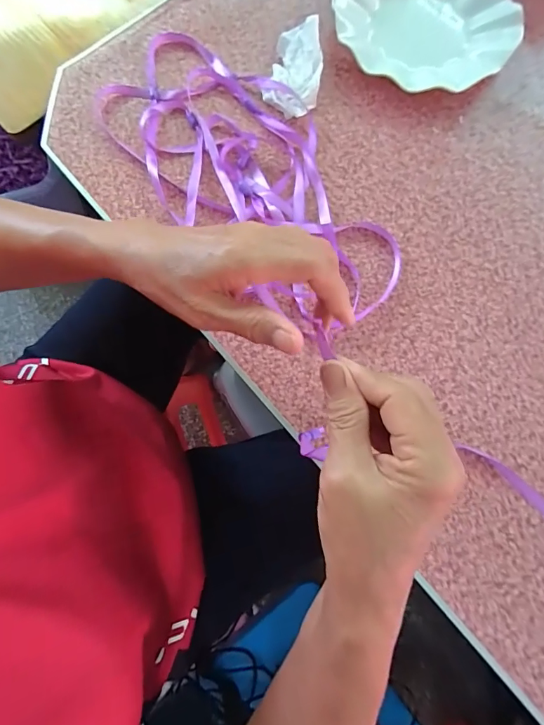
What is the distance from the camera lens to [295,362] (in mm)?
357

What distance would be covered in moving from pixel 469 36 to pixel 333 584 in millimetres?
509

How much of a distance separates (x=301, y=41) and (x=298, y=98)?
5.7 cm

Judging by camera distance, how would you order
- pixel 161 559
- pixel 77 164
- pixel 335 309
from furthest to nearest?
pixel 77 164
pixel 161 559
pixel 335 309

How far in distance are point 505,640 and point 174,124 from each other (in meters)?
0.522

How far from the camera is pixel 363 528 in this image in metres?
0.214

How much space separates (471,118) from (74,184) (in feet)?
1.317

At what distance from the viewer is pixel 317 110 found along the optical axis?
0.385m

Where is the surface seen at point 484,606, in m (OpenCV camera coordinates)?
(0.158, 0.178, 0.340)

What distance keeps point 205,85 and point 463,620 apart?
523 mm

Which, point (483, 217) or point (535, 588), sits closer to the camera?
point (535, 588)

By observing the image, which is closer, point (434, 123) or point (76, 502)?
point (76, 502)

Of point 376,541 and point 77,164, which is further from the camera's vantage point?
point 77,164

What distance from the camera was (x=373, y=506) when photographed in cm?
21.3

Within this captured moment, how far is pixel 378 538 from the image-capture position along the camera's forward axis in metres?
0.212

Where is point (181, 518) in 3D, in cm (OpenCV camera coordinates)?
(-8.4, 13.7, 39.0)

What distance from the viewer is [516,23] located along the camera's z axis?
37.6 centimetres

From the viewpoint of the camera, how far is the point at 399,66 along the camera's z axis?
37.7cm

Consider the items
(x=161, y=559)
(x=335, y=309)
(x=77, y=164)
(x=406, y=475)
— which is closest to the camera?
(x=406, y=475)

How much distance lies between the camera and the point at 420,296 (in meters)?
0.368

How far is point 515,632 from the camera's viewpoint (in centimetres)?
33.9

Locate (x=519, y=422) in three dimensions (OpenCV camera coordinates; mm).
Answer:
(205, 45, 358)

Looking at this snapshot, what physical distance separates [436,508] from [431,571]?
164 millimetres
